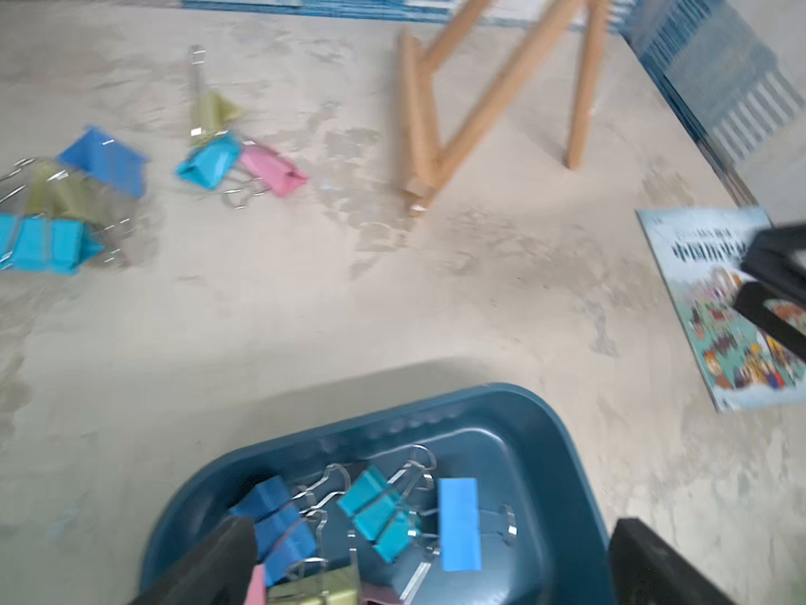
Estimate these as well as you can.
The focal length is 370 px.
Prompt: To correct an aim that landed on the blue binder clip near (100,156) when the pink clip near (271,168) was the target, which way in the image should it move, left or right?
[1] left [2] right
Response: 2

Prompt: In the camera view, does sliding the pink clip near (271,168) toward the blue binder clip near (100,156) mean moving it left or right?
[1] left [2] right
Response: 1

